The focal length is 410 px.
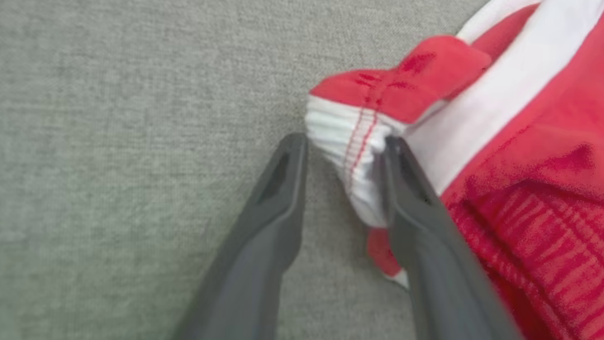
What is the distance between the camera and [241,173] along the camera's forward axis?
0.364 feet

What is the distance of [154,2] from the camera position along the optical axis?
0.124 m

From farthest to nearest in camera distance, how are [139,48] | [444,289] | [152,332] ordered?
[139,48] > [152,332] > [444,289]

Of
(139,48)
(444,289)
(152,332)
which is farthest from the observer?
(139,48)

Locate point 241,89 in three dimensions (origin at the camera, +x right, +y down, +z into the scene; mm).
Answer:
(-18, -24, 121)

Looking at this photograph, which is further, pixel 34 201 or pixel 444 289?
pixel 34 201

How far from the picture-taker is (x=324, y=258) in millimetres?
109

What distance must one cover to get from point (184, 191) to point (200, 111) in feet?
0.076

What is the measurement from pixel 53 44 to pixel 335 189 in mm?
84

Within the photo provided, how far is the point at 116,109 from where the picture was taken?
107 mm

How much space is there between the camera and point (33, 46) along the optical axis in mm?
108

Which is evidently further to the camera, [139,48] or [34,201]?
[139,48]

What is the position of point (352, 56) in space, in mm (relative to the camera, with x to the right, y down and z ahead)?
(18, -40, 140)

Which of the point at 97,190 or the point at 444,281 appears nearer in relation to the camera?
the point at 444,281

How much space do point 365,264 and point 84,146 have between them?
0.076 meters

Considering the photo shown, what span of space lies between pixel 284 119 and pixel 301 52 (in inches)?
1.08

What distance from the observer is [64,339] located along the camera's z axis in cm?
8.8

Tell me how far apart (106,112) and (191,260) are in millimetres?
43

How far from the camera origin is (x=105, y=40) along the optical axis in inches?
4.48

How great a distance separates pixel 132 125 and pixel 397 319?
0.279ft

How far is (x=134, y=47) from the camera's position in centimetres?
11.6

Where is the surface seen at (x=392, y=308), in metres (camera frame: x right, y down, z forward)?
(0.024, 0.037, 0.110)

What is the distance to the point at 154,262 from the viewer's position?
97mm
